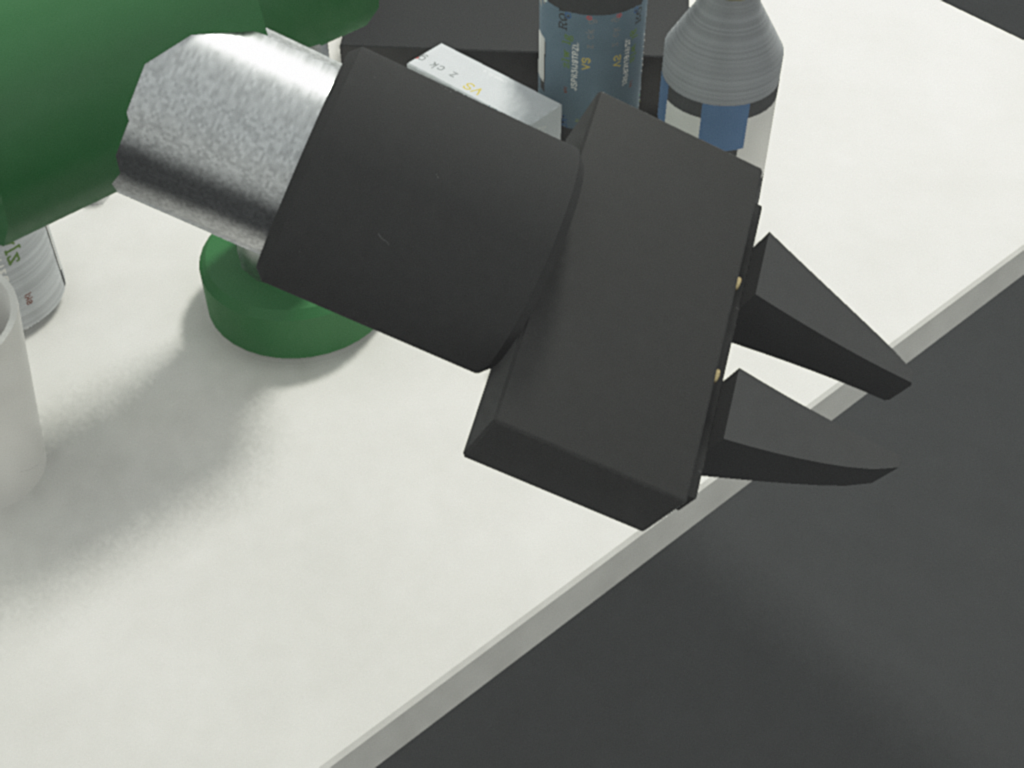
From where the camera sits, does the point at <729, 81> lie nearer than the point at <696, 366>?
no
From where the camera sits, does the point at <846, 665> lie nearer than the point at <672, 202>?
no
From where the camera sits, does the point at <502, 32> lie nearer than the point at <157, 135>?
no
What's the camera's distance to the point at <39, 454> (m)?
approx. 0.640 m
From the point at <729, 81>, how far is the point at <696, 366> (m)?
approx. 0.340 m
